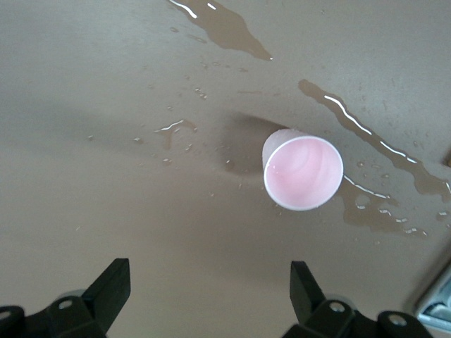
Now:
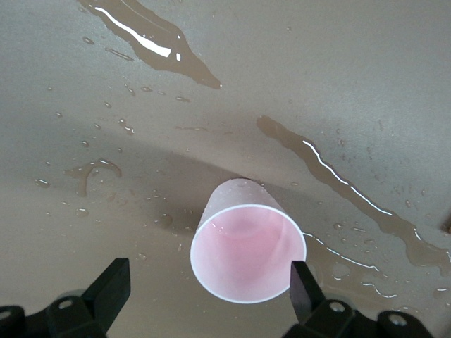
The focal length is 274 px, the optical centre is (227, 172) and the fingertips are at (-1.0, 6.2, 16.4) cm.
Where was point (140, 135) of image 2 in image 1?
[211, 99]
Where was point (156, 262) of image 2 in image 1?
[222, 198]
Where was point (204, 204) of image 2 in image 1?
[259, 150]
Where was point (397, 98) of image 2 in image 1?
[405, 60]
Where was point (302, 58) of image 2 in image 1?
[333, 33]
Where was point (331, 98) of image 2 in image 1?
[355, 63]
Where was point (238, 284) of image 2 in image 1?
[293, 198]
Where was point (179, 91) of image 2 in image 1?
[240, 64]
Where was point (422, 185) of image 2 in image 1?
[426, 128]
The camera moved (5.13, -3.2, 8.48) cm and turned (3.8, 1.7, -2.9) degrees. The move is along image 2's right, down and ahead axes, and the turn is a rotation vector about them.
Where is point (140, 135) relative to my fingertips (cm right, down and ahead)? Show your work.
Match in image 1: (211, 99)
Lens distortion: small
Without the rotation = (211, 99) rotated by (-3.8, -1.7, 2.9) degrees = (206, 117)
Shift in x = 206 - 140 = 66 px
Pixels from centre = 206 - 227 = -21 px
Depth = (focal length * move right - pixels from centre * move ahead) / shift = (274 * 5.13 - (-21) * 8.48) / 66 = (1405.62 - (-178.08)) / 66 = 1583.7 / 66 = 24.0 cm
Right of the camera = (x - centre x) * depth / focal length = (140 - 227) * 24.0 / 274 = -7.6 cm
Down from the camera = (y - centre y) * depth / focal length = (135 - 172) * 24.0 / 274 = -3.2 cm
From the fingertips = (right, down, depth) - fingertips = (-7.6, -3.2, 24.0) - (-1.0, 6.2, 16.4) = (-6.6, -9.4, 7.6) cm
Between the fingers? no
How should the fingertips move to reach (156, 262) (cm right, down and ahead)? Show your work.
Match in image 1: (222, 198)
Lens distortion: small
Without the rotation = (222, 198) rotated by (-3.8, -1.7, 2.9) degrees = (212, 216)
Shift in x = 212 - 156 = 56 px
Pixels from centre = 212 - 227 = -15 px
Depth = (focal length * move right - pixels from centre * move ahead) / shift = (274 * 5.13 - (-15) * 8.48) / 56 = (1405.62 - (-127.2)) / 56 = 1532.82 / 56 = 27.4 cm
Right of the camera = (x - centre x) * depth / focal length = (156 - 227) * 27.4 / 274 = -7.1 cm
Down from the camera = (y - centre y) * depth / focal length = (262 - 172) * 27.4 / 274 = 9.0 cm
From the fingertips = (right, down, depth) - fingertips = (-7.1, 9.0, 27.4) - (-1.0, 6.2, 16.4) = (-6.1, 2.8, 11.0) cm
Between the fingers? no
